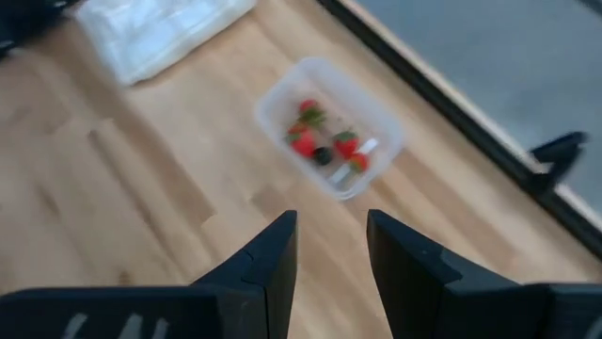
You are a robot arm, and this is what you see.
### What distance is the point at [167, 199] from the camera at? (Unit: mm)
The depth is 434 millimeters.

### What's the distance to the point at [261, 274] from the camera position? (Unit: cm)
Maybe 6.2 centimeters.

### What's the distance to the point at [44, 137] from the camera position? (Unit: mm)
About 478 millimeters from the camera.

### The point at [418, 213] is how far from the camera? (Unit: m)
I'd estimate 0.397 meters.

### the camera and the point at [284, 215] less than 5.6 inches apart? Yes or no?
yes

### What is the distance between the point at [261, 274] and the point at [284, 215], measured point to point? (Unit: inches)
Around 1.4 inches, point to point.

